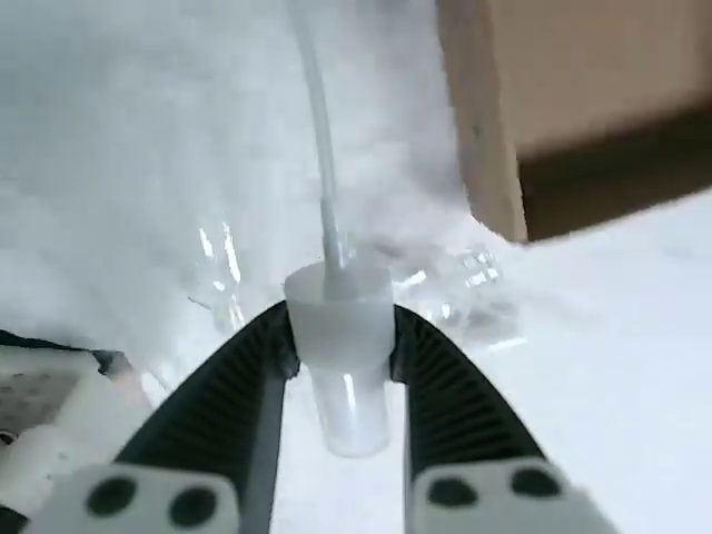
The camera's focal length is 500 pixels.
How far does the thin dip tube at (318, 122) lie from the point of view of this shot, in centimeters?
roughly 23 centimeters
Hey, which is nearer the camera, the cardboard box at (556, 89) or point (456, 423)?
point (456, 423)
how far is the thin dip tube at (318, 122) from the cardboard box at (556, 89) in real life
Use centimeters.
roughly 11 centimeters
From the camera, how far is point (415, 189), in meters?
roughly 0.24 meters
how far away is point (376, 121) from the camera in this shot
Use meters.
roughly 0.23 meters
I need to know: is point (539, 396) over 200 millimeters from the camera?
yes
